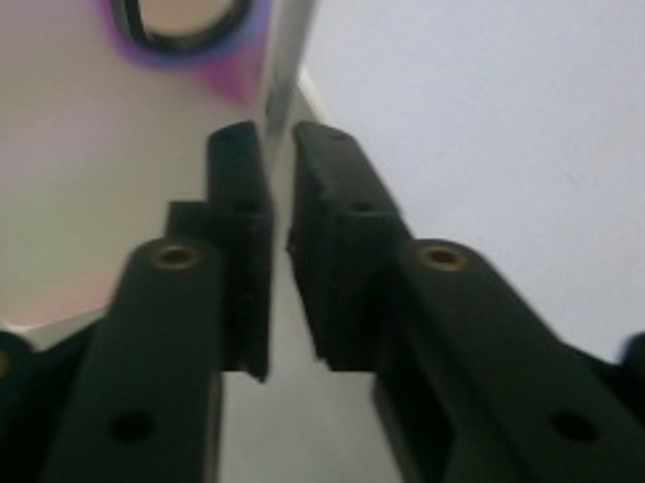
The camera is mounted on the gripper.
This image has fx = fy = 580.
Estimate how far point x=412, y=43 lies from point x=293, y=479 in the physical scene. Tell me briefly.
Between point x=293, y=479 and point x=412, y=43, the distance is 158 mm.
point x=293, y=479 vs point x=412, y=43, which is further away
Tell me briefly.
Seen from the camera, of point x=293, y=479 and point x=412, y=43 the further one is point x=412, y=43.
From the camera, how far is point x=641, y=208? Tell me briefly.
Point x=641, y=208 lies at roughly 220 mm from the camera.
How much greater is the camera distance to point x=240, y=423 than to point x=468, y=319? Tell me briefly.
How much farther point x=240, y=423 is than point x=468, y=319 from the camera: 98 mm.
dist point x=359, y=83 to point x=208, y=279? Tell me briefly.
distance from point x=359, y=83 to point x=208, y=279 is roughly 152 mm
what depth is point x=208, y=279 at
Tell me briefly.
The camera is separated from point x=208, y=279 by 76 mm.
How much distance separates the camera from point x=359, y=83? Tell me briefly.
Measured from the camera, point x=359, y=83 is 212 mm away.
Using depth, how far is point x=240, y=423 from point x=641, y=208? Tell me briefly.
Taking depth into account, point x=240, y=423 and point x=641, y=208 are 158 mm apart.
